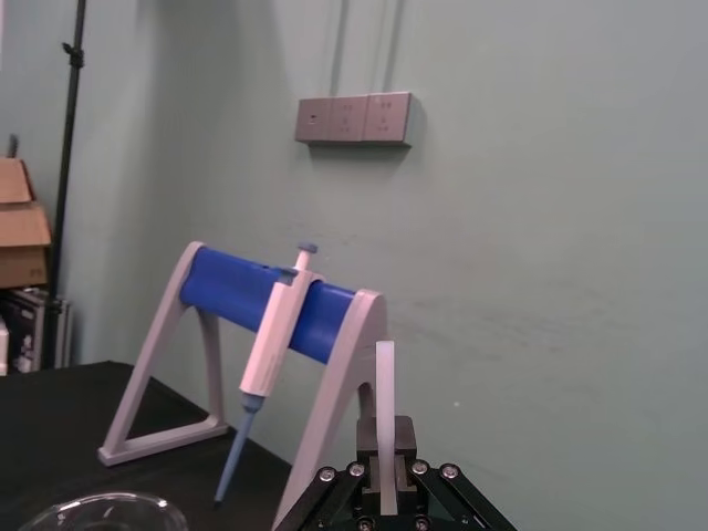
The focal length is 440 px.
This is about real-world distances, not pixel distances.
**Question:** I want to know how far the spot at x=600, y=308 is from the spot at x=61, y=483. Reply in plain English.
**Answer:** The distance of the spot at x=600, y=308 from the spot at x=61, y=483 is about 28 inches.

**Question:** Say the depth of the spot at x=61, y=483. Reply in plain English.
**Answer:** From where the picture was taken, the spot at x=61, y=483 is about 18 inches away.

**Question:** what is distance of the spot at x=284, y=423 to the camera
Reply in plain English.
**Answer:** Measured from the camera, the spot at x=284, y=423 is 37 inches away.

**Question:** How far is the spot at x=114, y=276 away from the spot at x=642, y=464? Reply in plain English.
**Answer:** In the real scene, the spot at x=114, y=276 and the spot at x=642, y=464 are separated by 58 inches, point to point.

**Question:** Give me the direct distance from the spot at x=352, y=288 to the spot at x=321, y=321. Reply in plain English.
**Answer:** distance from the spot at x=352, y=288 to the spot at x=321, y=321 is roughly 18 inches

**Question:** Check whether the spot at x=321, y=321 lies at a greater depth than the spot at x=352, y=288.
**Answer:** no

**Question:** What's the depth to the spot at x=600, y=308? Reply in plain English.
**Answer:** Along the camera's viewing axis, the spot at x=600, y=308 is 24 inches out.

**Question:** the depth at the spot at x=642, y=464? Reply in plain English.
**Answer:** From where the picture was taken, the spot at x=642, y=464 is about 23 inches away.

